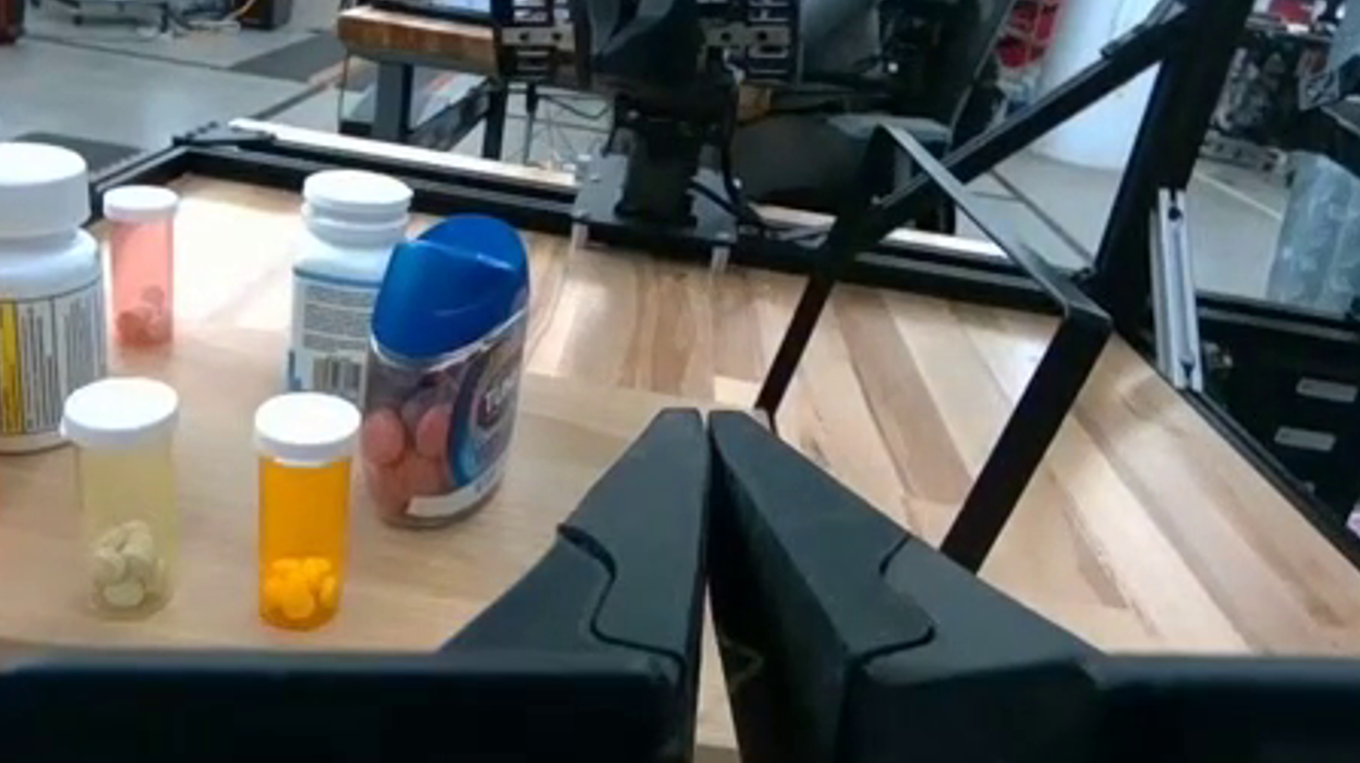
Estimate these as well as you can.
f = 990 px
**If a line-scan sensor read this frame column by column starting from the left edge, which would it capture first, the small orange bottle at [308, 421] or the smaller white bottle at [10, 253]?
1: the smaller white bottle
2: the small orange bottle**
1

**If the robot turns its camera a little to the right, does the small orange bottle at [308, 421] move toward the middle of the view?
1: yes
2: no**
2

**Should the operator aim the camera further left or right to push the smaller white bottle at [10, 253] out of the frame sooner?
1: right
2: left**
1

